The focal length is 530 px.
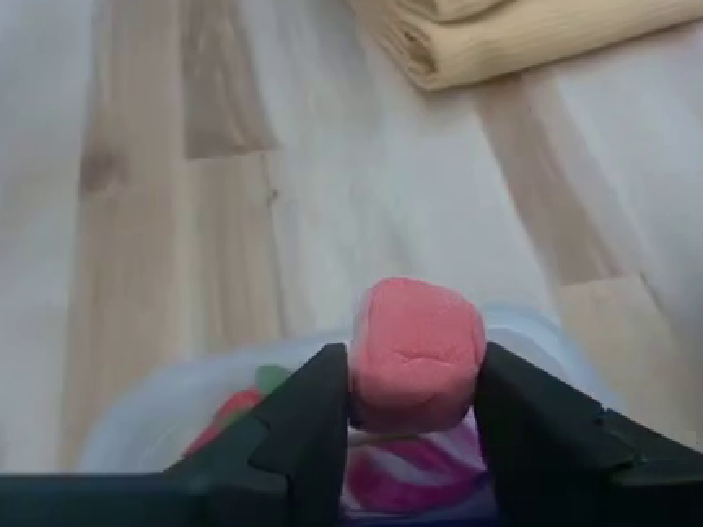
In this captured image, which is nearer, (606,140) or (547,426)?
(547,426)

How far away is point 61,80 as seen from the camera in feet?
0.825

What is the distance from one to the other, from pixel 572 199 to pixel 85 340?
19.8cm

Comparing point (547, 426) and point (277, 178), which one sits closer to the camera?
point (547, 426)

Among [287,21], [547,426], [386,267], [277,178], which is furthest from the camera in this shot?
[287,21]

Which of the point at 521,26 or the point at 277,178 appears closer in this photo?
the point at 277,178

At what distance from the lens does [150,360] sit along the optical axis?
0.603ft

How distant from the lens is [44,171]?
0.737 ft

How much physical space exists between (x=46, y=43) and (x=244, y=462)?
0.281 m

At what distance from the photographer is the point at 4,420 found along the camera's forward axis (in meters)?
0.173

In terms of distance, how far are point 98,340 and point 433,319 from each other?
0.139m

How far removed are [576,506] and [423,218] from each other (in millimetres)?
159

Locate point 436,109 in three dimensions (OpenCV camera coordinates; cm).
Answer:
(4.0, -7.1, 24.5)

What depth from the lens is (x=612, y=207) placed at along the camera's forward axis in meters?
0.219

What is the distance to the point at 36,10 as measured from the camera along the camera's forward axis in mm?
277

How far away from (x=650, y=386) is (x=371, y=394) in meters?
0.137

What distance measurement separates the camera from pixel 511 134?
0.238 metres

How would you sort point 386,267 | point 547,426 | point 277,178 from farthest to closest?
point 277,178, point 386,267, point 547,426

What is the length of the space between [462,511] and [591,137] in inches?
7.57

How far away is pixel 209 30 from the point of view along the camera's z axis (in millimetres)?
271

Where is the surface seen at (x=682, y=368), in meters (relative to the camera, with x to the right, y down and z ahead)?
(0.118, 0.037, 0.184)

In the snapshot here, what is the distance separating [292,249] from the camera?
0.679 ft

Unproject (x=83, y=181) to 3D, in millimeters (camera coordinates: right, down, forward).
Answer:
(-112, -34, 222)
